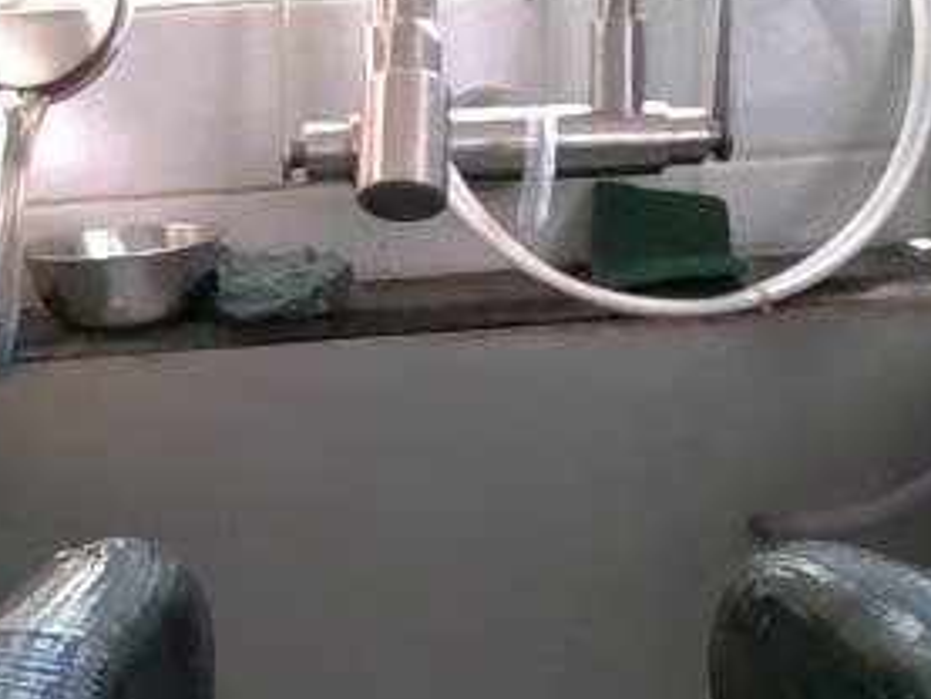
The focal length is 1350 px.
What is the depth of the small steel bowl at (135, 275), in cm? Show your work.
Real size ≈ 7.4 cm
Edge pixels: (36, 283), (214, 269)
Size in pixels = √((214 − 36)² + (283 − 269)²) = 179 px
Depth = focal length × real size / size in pixels = 1350 × 7.4 / 179 = 55.8 cm
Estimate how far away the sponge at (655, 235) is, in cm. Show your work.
Real size ≈ 6.2 cm
Edge pixels: (593, 235), (731, 235)
Size in pixels = 731 − 593 = 138 px
Depth = focal length × real size / size in pixels = 1350 × 6.2 / 138 = 60.7 cm
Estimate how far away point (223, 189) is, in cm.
59.9
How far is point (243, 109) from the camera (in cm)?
58.9
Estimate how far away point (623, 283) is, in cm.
56.3
